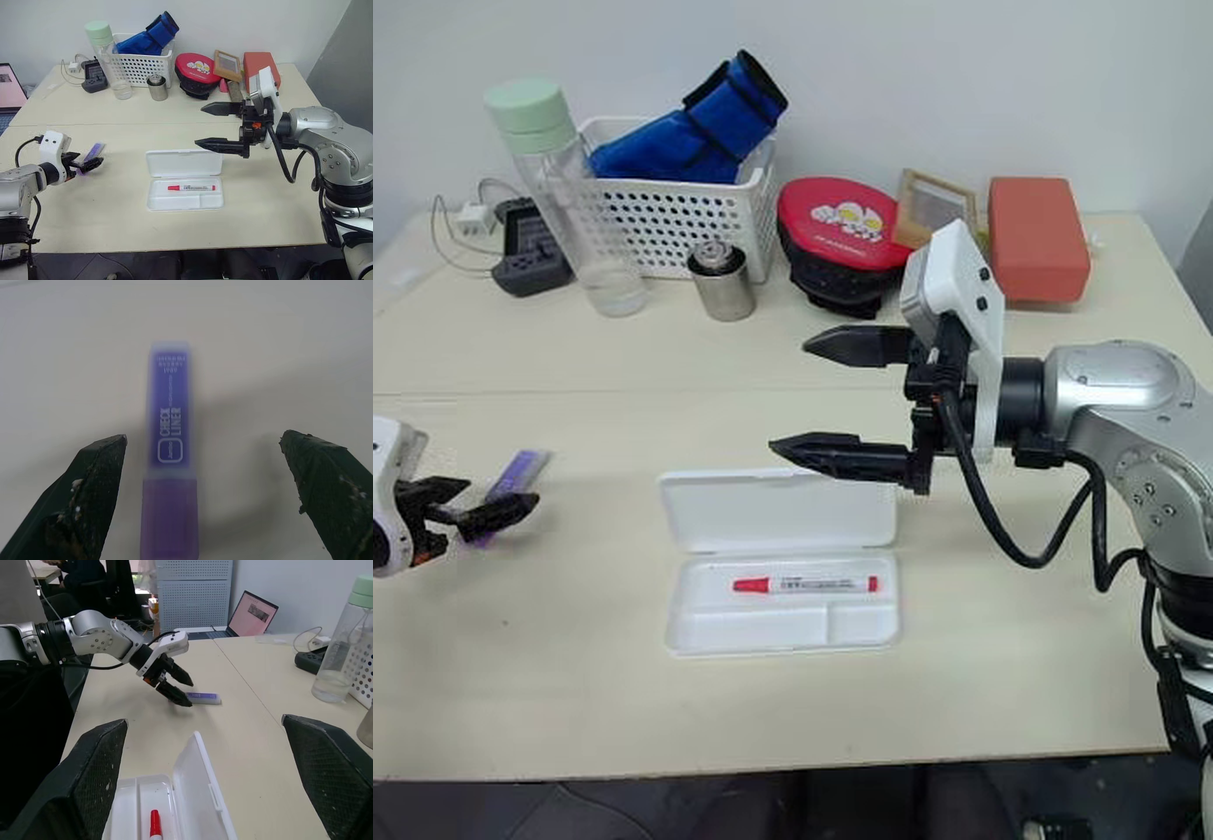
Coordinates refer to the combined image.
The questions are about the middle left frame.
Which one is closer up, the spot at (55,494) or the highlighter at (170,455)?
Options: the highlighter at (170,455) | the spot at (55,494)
the spot at (55,494)

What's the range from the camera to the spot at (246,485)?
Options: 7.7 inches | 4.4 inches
4.4 inches

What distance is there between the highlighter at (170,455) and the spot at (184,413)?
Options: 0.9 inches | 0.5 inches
0.9 inches

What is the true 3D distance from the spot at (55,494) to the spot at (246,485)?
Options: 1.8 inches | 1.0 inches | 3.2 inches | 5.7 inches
3.2 inches

